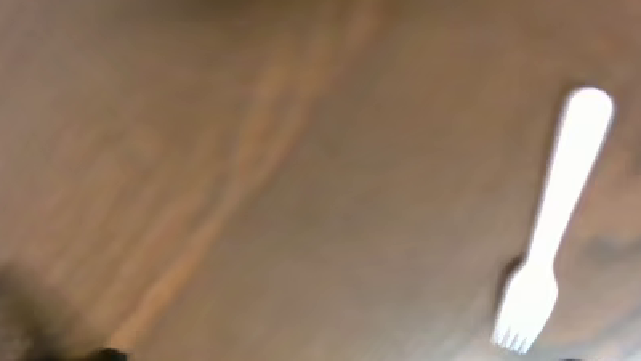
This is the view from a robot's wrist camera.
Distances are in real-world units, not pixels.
| range the point at x=66, y=252 to the point at x=188, y=352 | 114 millimeters |
| the point at x=321, y=308 range from camera | 330 millimeters |
| the point at x=536, y=52 distance from lens | 300 millimeters |
| the point at x=50, y=228 depth | 375 millimeters |
